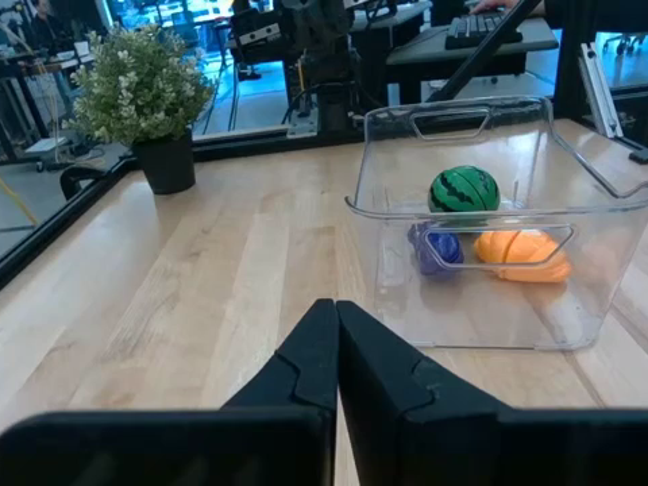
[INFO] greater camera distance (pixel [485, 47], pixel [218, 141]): pixel [218, 141]
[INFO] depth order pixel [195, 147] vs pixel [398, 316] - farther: pixel [195, 147]
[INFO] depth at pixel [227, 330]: 34.2 cm
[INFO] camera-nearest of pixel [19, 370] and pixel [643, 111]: pixel [19, 370]
